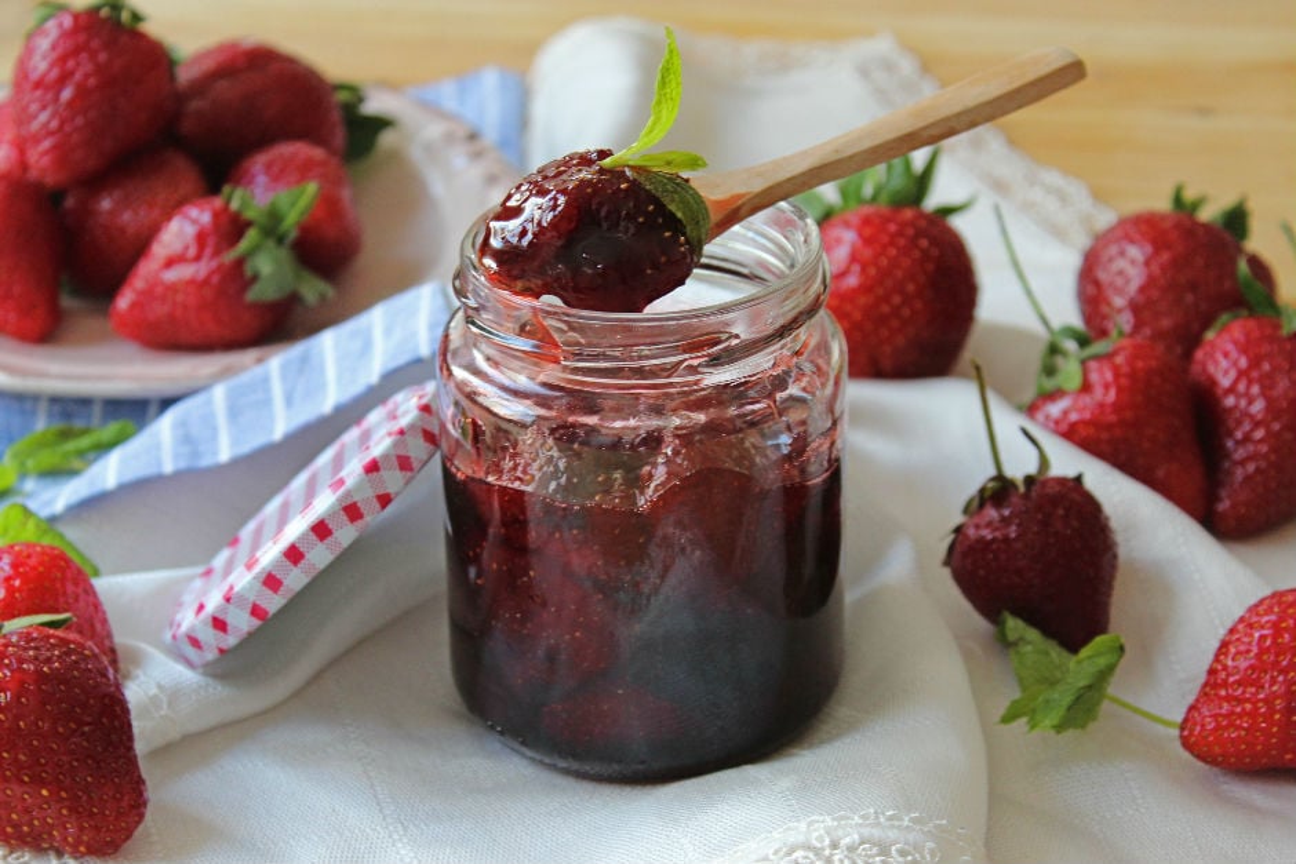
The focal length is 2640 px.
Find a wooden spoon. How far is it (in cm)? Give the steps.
Pixel: (888, 134)
Endpoints: (709, 206), (1078, 59)
Size in the image = sqrt((1078 - 709)**2 + (206 - 59)**2) = 397 px
Real size ~ 7.1 cm
Distance from the camera = focal length * real size / size in the image = 2640 * 7.1 / 397 = 47.2 cm
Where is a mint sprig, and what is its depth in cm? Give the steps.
Pixel: (661, 121)
Endpoints: (651, 168), (673, 31)
Size in the image = sqrt((673 - 651)**2 + (168 - 31)**2) = 139 px
Real size ~ 2.3 cm
Distance from the camera = focal length * real size / size in the image = 2640 * 2.3 / 139 = 43.7 cm
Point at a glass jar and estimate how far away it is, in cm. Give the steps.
Pixel: (648, 510)
Endpoints: (611, 779), (719, 237)
Size in the image = sqrt((719 - 611)**2 + (779 - 237)**2) = 553 px
Real size ~ 9.6 cm
Distance from the camera = focal length * real size / size in the image = 2640 * 9.6 / 553 = 45.8 cm
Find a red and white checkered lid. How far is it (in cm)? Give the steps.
Pixel: (305, 525)
Endpoints: (178, 652), (432, 393)
Size in the image = sqrt((432 - 178)**2 + (652 - 393)**2) = 363 px
Real size ~ 6.7 cm
Distance from the camera = focal length * real size / size in the image = 2640 * 6.7 / 363 = 48.7 cm
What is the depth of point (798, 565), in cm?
46.7
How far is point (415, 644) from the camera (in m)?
0.515
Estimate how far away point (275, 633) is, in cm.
50.1
